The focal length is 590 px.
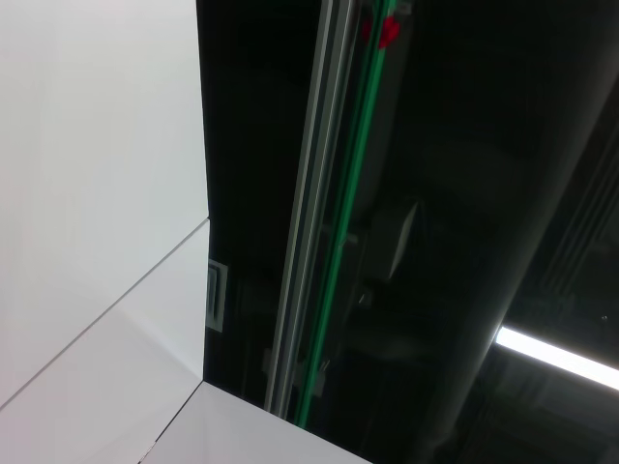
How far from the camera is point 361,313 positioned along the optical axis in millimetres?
2565

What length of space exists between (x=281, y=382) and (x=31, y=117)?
255.1 centimetres

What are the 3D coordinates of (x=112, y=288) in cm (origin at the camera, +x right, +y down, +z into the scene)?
(-22.6, 6.4, 70.1)

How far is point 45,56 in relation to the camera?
0.480 m

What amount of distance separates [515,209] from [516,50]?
1.755 feet

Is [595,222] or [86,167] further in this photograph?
[595,222]

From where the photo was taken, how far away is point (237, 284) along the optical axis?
8.653 feet

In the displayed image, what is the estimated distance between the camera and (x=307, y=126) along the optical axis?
2.038 metres

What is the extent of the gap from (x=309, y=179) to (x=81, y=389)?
1532 mm

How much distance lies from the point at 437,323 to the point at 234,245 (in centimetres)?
90.8

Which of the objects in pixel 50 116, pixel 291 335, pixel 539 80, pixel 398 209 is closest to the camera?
pixel 50 116

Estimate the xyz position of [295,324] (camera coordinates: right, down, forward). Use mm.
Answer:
(-35, 399, 2617)

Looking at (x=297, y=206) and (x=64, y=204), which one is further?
(x=297, y=206)

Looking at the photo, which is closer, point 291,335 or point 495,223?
point 495,223

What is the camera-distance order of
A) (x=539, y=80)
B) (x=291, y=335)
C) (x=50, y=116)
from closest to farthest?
(x=50, y=116)
(x=539, y=80)
(x=291, y=335)

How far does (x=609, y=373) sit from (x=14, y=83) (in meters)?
2.378

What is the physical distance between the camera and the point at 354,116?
2056mm

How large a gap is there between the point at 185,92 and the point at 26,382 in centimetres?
36.2

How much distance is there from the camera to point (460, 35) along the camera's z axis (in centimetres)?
184.6

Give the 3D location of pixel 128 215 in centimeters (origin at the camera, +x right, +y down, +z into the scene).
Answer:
(-20.0, -2.3, 67.6)

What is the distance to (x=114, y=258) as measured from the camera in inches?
26.88

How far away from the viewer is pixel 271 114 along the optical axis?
2071 millimetres

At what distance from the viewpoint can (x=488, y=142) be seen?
196.8cm
